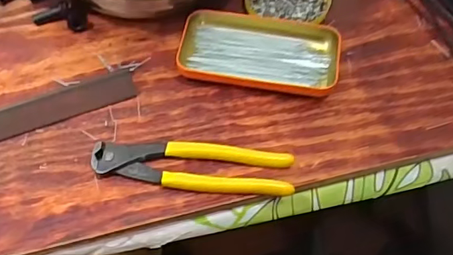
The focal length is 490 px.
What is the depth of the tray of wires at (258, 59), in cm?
45.8
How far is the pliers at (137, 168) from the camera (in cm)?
40.6
